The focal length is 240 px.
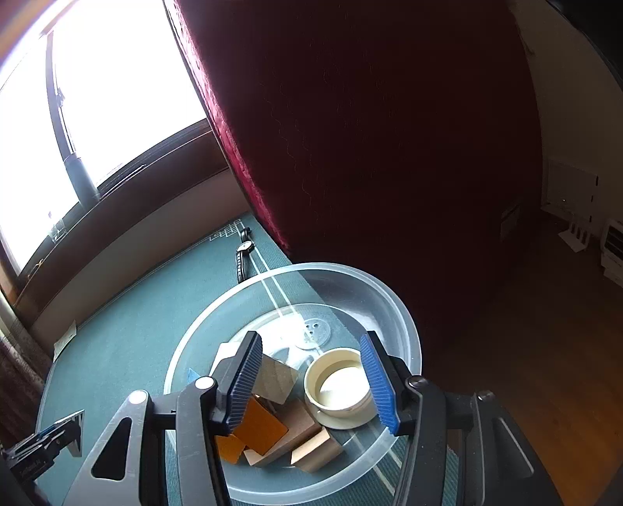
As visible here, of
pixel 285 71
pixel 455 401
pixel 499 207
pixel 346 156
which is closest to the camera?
pixel 455 401

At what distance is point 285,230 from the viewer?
0.392 metres

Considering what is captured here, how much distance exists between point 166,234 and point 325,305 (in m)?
0.502

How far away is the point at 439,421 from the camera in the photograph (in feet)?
0.178

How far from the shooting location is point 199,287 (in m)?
0.367

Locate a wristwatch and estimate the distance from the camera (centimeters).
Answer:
(241,253), 36.6 centimeters

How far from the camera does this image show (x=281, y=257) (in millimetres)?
352

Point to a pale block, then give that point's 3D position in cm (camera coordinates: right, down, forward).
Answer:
(271,380), at (-2.9, 7.6, 15.7)

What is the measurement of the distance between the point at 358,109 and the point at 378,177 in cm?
13.2

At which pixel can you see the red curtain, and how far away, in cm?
(351, 136), 35.0 cm

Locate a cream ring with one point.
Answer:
(338, 383)

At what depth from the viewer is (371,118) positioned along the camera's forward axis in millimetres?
347

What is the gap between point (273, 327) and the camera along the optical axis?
24.9 centimetres

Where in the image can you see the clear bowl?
[389,308]

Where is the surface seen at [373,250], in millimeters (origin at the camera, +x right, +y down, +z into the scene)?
(120, -46, 465)

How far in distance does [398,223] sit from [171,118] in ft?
2.303

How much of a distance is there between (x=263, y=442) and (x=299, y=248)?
0.319 metres

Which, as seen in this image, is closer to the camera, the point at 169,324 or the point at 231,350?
the point at 231,350

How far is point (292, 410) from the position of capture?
153mm

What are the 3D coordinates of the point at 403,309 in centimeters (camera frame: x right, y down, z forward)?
(6.9, 2.7, 17.3)

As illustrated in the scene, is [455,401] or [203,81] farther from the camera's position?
[203,81]

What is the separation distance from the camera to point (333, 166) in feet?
1.194
